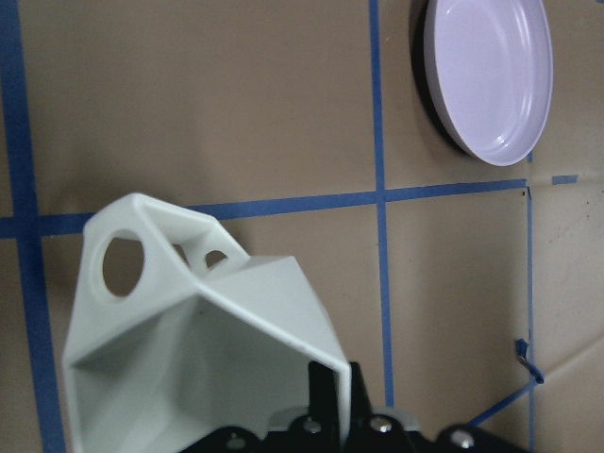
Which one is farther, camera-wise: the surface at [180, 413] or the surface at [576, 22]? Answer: surface at [576, 22]
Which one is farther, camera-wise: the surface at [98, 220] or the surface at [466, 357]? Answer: surface at [466, 357]
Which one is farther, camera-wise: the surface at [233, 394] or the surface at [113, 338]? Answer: surface at [233, 394]
